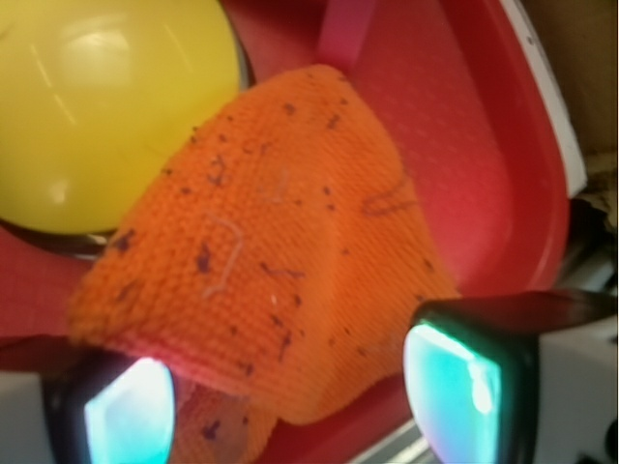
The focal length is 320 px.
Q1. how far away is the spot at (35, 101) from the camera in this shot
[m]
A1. 0.063 metres

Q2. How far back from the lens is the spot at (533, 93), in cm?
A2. 12.5 centimetres

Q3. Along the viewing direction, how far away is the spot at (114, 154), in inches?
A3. 2.7 inches

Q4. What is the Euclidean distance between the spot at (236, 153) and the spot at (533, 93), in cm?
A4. 13.3 centimetres

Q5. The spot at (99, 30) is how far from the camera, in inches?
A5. 2.5 inches

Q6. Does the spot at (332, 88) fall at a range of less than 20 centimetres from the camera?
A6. yes

